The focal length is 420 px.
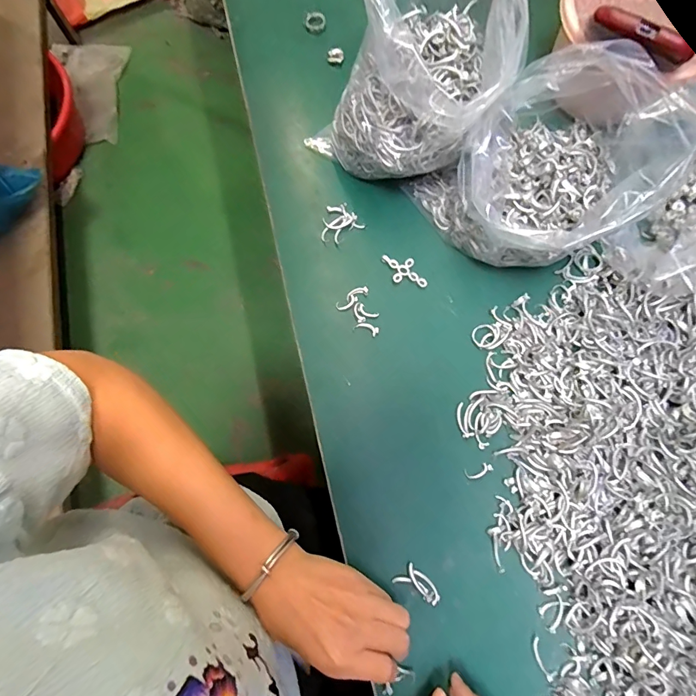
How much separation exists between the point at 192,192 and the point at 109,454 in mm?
1101

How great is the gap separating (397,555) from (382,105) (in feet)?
1.241

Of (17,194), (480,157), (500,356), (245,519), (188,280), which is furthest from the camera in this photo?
(188,280)

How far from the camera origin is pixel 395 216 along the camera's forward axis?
0.424m

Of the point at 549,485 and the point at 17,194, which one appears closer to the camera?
the point at 549,485

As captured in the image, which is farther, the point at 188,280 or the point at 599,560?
the point at 188,280

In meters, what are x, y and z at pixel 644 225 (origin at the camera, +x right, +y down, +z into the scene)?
(0.287, -0.119, 0.425)

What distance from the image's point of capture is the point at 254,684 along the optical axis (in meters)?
0.229

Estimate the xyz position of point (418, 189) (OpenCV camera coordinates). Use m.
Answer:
(0.069, -0.158, 0.427)

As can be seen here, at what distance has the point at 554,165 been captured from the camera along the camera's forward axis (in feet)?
1.125

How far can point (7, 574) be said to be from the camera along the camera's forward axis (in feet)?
0.539

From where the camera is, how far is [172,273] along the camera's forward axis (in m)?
1.160

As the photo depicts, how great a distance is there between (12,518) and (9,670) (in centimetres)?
6.8

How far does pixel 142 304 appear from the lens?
1.146 m

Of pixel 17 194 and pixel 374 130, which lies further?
pixel 17 194

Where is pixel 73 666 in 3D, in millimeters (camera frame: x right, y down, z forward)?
(-109, 127, 158)

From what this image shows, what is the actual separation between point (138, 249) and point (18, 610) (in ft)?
3.871

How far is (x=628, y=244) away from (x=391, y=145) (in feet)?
0.796

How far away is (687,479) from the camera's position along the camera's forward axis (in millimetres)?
348

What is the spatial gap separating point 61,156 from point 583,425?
138.9 centimetres

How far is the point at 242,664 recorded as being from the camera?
0.228 m

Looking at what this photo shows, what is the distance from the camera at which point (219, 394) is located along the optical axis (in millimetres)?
1091

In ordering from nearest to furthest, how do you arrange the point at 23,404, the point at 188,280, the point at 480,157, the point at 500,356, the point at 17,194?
the point at 23,404 < the point at 480,157 < the point at 500,356 < the point at 17,194 < the point at 188,280
